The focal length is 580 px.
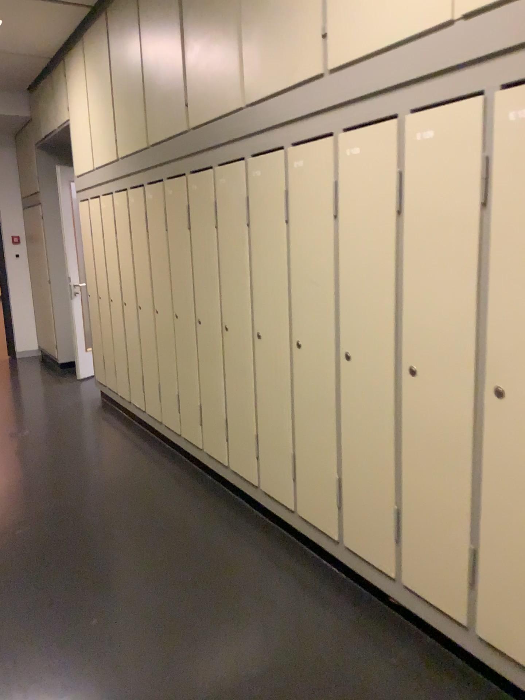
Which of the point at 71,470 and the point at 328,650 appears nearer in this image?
the point at 328,650

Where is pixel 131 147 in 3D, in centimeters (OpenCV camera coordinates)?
(-85, -128, 379)

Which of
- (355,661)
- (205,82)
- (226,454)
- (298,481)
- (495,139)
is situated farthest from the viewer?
(226,454)

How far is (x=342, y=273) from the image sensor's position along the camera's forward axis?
2123 mm

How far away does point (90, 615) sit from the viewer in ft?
7.23

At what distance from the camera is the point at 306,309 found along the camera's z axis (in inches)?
92.1

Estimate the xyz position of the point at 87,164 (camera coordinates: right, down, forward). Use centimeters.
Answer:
(-142, -146, 472)

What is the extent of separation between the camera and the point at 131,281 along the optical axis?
13.8 feet

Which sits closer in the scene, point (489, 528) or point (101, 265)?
point (489, 528)

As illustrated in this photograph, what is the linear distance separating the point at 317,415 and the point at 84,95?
3.50 meters

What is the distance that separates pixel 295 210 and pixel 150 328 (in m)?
1.91

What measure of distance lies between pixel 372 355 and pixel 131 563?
143cm

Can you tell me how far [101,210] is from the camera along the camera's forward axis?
468 cm

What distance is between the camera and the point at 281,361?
8.33 feet

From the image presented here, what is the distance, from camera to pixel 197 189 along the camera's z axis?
3107mm

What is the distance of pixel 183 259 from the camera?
11.0ft

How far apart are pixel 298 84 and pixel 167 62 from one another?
4.28 feet

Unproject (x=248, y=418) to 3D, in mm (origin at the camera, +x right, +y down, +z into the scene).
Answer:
(-62, 378, 2873)

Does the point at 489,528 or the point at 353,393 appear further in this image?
the point at 353,393

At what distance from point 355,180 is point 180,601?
1722 millimetres

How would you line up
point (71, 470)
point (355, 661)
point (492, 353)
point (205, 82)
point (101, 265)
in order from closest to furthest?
1. point (492, 353)
2. point (355, 661)
3. point (205, 82)
4. point (71, 470)
5. point (101, 265)

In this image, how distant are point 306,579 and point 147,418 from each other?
220 centimetres

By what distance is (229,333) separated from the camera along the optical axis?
2941 mm
